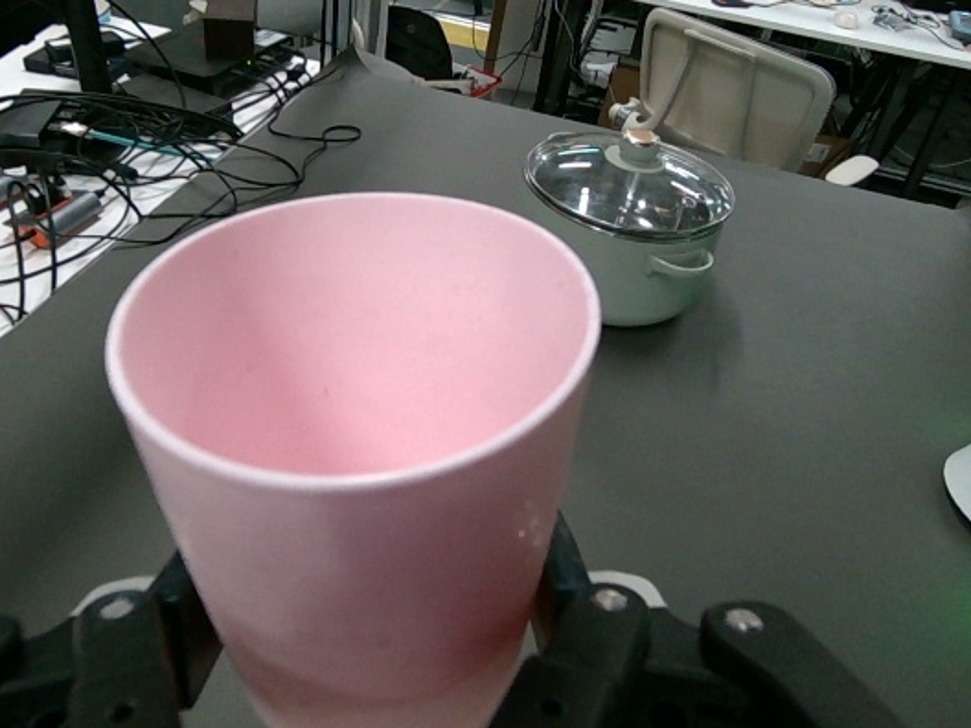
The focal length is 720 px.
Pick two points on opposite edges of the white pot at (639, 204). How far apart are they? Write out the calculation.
Actual span: about 23.3 cm
Edges: (589, 133), (696, 298)
Apparent span = sqrt((696 - 589)^2 + (298 - 133)^2) = 197 px
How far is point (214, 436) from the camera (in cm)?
13.0
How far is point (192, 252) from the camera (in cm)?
11.9
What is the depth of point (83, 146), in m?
0.952
